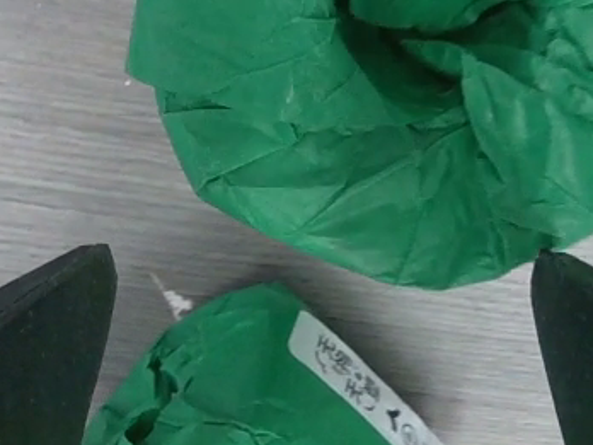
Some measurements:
Measured from the camera, the upright green roll at x=426, y=21 is 14 cm away.
The spot at pixel x=167, y=7 is at a depth of 13 cm.
The camera's distance to the spot at pixel x=322, y=67 comes out to 13 cm.
The distance from the camera to the spot at pixel x=310, y=355 exceeds that to the spot at pixel x=322, y=219 by 8 cm.
